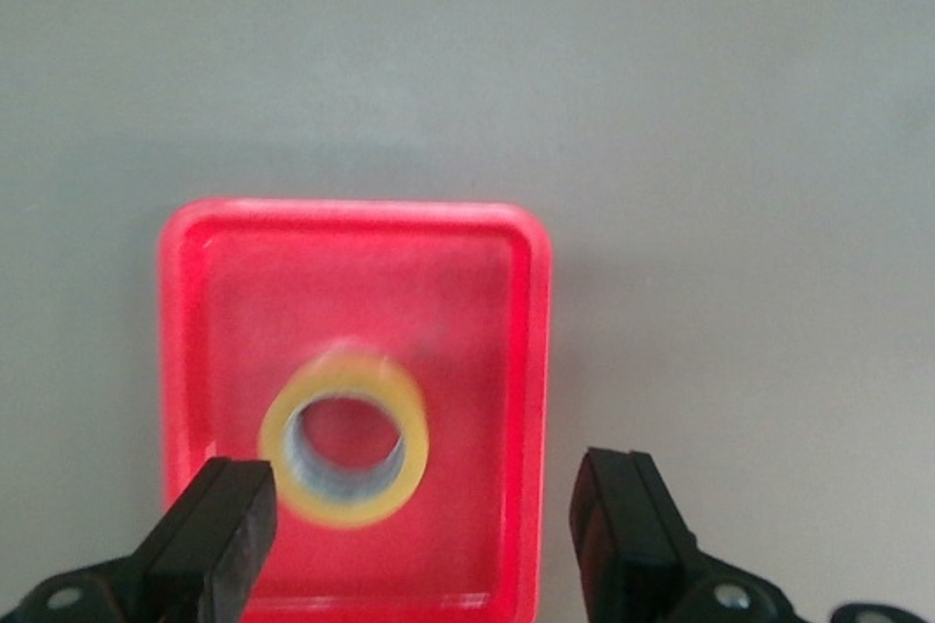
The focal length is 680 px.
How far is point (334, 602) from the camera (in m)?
0.515
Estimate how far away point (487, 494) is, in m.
0.515
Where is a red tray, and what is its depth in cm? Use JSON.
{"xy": [435, 290], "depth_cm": 49.4}
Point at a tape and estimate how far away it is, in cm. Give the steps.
Location: (334, 496)
Opposite edges: (343, 353), (343, 526)
Size in pixels = 526 - 353 = 173 px
Physical size ≈ 11.9 cm
Depth = focal length × physical size / size in pixels = 680 × 11.9 / 173 = 46.8 cm
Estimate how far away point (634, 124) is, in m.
0.490
